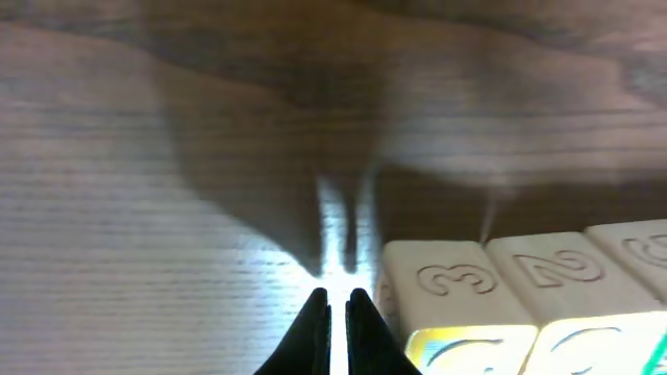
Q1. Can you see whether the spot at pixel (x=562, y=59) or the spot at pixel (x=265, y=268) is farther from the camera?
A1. spot at pixel (x=265, y=268)

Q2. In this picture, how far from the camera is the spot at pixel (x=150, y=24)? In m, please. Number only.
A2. 0.067

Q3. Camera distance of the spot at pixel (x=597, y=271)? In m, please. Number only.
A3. 0.085

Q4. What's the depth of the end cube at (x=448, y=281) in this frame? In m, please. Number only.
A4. 0.084

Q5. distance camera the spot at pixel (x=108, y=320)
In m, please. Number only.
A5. 0.105

